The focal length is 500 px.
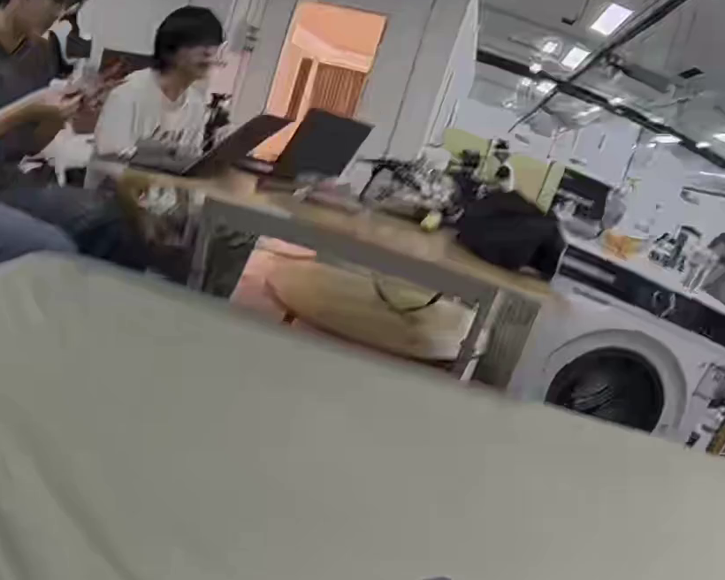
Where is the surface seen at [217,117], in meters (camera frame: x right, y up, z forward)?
(-1.012, 1.237, 3.379)

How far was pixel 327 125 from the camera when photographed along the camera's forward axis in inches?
51.47

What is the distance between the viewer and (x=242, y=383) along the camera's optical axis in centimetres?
68.4

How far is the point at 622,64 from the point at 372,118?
4447mm

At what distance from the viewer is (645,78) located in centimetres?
700.6

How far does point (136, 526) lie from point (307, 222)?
694 mm

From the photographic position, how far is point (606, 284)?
1.149 meters

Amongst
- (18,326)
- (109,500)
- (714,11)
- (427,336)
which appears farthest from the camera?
(714,11)

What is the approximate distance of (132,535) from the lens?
37.6 cm

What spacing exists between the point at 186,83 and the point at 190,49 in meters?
0.114

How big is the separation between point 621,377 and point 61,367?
50.13 inches

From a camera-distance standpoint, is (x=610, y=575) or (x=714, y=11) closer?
(x=610, y=575)

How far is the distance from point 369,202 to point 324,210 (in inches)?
10.09

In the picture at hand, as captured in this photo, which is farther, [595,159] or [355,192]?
[595,159]

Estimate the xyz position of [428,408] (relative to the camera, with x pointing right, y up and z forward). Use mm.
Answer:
(102, -183, 761)

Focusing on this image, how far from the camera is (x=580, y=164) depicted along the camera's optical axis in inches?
288.09

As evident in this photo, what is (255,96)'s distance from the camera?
232.23 inches

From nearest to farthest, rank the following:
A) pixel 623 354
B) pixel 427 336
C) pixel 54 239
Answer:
1. pixel 54 239
2. pixel 623 354
3. pixel 427 336

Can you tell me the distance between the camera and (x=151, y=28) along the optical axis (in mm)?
4881

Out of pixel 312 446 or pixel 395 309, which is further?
pixel 395 309

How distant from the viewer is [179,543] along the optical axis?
0.383 m

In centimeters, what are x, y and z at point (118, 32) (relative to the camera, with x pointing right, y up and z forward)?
(-245.8, 272.0, 443.5)

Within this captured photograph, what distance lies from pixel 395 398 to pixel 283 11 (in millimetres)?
6109
